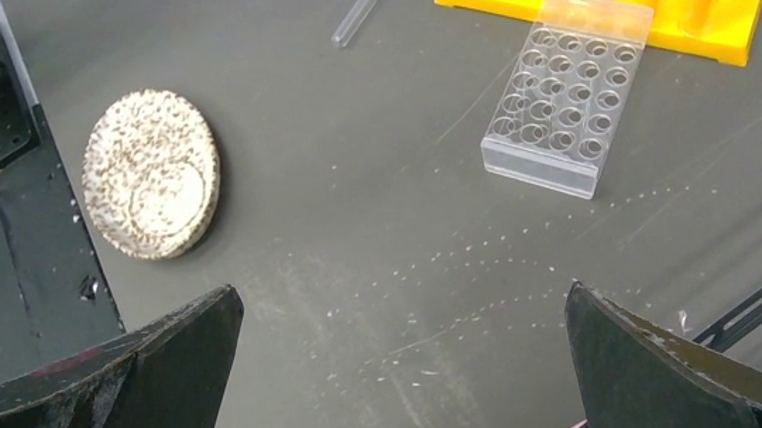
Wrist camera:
Is the hand placed to the right of the round speckled plate near (151,158)?
yes

Which direction, right or left, gets the yellow test-tube rack near (706,0) over to the round speckled plate near (151,158)?
left

The round speckled plate near (151,158) doesn't move. Which direction in the frame, up or down, does the yellow test-tube rack near (706,0) have to travel to reach it?
down

